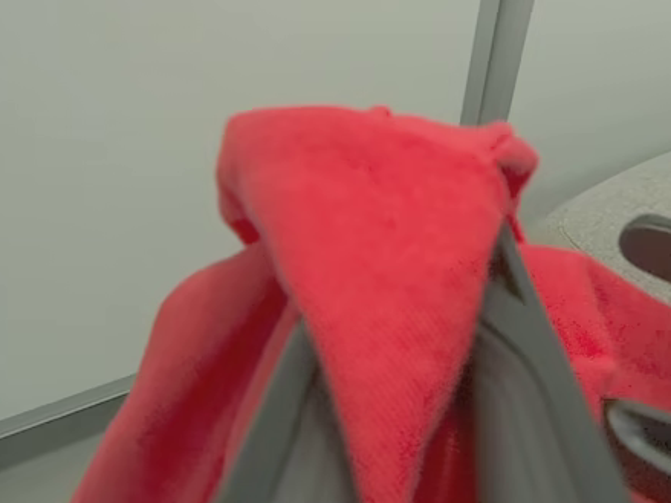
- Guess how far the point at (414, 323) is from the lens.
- 78 mm
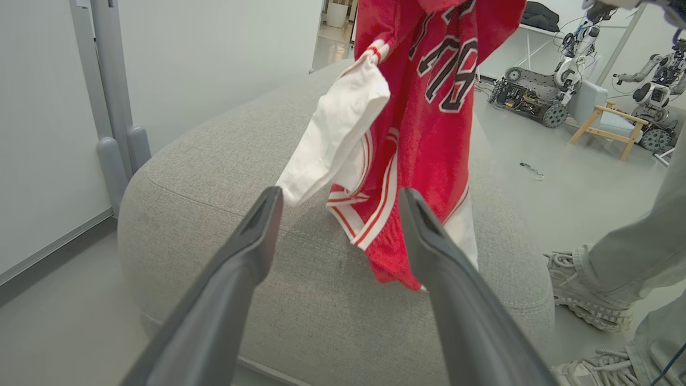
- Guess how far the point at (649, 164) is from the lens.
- 2073 mm
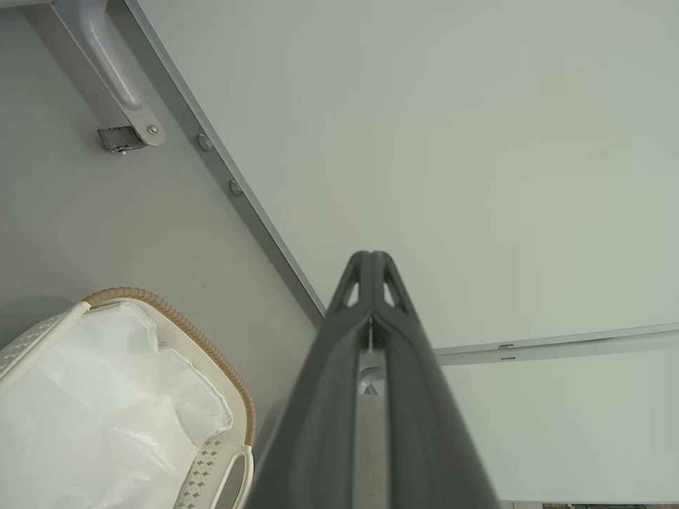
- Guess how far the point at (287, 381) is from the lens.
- 777 mm
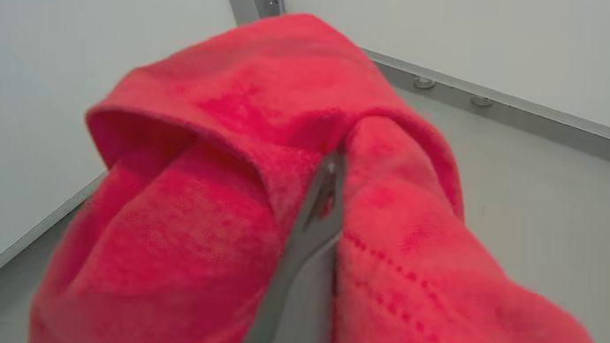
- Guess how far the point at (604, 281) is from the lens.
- 516 mm
